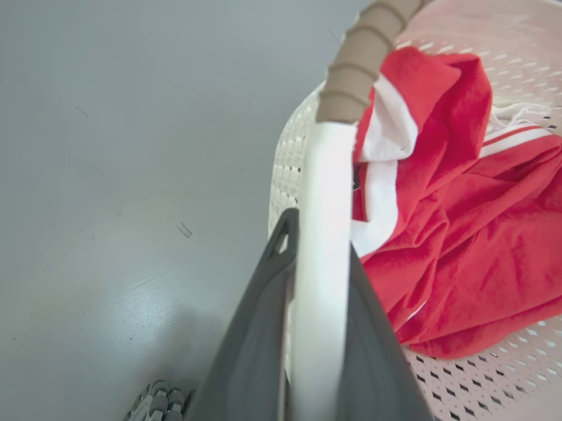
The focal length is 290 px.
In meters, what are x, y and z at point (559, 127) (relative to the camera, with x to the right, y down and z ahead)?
(0.205, -0.061, 0.189)

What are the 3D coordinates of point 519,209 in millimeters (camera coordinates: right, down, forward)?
(173, 0, 194)

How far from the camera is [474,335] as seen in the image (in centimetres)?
19.4

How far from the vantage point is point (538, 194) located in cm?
19.7

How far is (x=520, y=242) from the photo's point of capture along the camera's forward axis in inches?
7.20

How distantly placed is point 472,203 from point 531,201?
4.9cm

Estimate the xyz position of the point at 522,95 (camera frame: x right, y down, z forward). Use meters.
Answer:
(0.168, -0.080, 0.182)

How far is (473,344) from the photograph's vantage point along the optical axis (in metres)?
0.194

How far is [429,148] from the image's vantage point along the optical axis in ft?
0.476

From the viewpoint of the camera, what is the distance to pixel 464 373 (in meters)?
0.203

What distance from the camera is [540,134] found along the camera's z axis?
0.191 metres

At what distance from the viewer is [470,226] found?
17.9 cm

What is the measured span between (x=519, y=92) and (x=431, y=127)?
99 mm

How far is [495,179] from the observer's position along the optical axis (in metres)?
0.195
